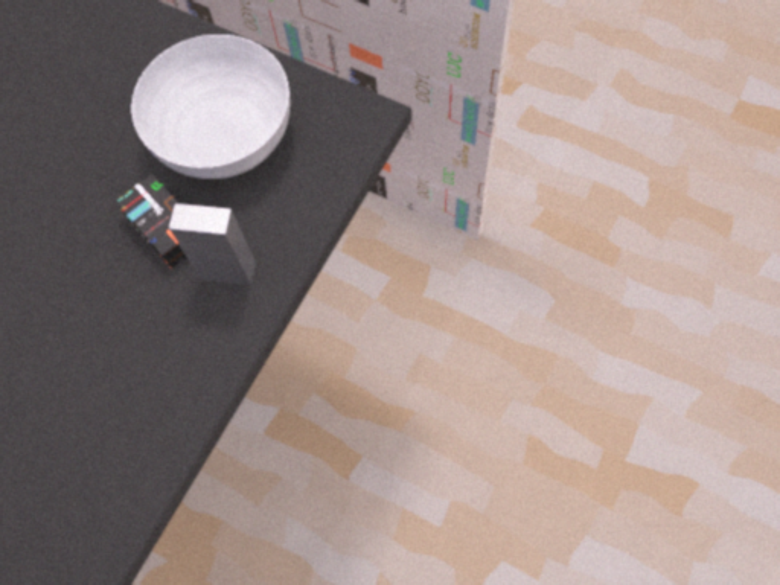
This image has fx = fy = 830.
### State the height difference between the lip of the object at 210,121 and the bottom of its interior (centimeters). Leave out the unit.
6.5

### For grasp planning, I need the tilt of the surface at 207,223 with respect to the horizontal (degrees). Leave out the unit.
1

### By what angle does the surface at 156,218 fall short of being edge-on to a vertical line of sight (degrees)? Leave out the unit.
90

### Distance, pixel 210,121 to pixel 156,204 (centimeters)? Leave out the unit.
13.2

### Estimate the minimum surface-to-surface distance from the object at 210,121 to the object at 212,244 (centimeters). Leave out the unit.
6.9

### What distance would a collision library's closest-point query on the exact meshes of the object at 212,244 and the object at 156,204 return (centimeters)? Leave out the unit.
1.5

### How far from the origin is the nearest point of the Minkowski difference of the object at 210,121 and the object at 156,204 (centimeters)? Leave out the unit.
1.7

